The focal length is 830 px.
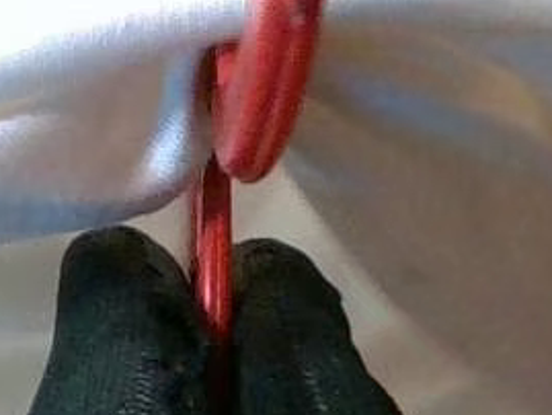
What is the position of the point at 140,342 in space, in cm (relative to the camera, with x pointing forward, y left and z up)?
(6.9, 1.1, -1.1)

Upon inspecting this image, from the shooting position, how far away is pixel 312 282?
0.084 metres

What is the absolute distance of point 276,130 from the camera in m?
0.073

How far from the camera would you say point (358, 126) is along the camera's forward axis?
0.101 meters

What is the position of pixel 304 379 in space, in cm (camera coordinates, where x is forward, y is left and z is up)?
(7.1, -0.2, -1.4)

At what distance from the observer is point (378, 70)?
0.091 meters

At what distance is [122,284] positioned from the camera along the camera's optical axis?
0.076 meters

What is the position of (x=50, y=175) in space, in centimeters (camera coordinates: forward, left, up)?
(8.5, 2.4, 0.3)

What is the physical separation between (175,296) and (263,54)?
24 millimetres

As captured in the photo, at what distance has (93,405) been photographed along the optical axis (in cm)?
6.3

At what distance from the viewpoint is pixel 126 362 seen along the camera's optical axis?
6.7 centimetres

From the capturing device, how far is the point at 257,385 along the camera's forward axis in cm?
7.0

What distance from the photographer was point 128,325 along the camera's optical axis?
0.231 ft
